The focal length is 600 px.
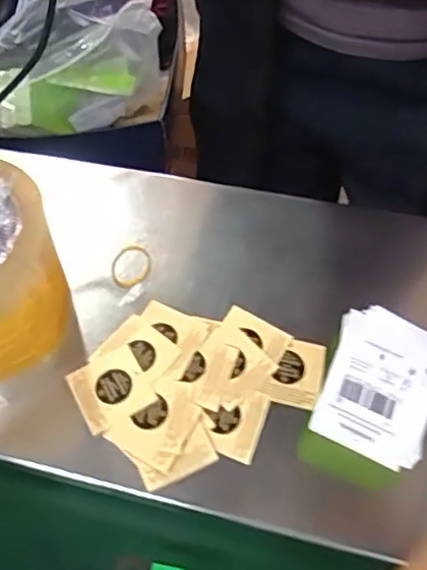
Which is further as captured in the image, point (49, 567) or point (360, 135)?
point (360, 135)

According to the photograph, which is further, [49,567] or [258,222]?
[258,222]

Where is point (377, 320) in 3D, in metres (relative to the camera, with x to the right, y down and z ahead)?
(0.099, 0.020, 0.380)

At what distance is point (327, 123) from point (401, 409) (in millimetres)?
259

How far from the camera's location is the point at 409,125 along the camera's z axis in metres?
0.473

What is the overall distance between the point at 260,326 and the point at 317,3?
23.6 centimetres

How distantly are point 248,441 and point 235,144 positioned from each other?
26.7cm

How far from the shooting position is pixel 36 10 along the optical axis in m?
0.475

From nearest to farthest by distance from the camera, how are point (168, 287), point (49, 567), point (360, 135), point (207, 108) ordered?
1. point (49, 567)
2. point (168, 287)
3. point (360, 135)
4. point (207, 108)

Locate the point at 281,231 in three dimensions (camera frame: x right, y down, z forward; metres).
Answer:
(0.049, -0.040, 0.445)

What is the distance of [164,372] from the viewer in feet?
1.255

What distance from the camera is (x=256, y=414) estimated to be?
1.225ft

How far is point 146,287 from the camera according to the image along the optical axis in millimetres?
417

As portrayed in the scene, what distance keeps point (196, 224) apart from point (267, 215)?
5.5cm

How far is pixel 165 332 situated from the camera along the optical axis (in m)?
0.398

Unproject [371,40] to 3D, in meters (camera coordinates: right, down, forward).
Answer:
(0.115, -0.178, 0.432)

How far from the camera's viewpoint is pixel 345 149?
533mm

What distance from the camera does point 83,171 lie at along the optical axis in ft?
1.432

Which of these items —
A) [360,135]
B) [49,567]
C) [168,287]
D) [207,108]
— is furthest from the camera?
[207,108]

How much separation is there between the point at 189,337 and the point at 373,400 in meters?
0.116

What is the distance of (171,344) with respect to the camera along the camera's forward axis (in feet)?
1.291

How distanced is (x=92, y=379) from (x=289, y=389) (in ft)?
0.402
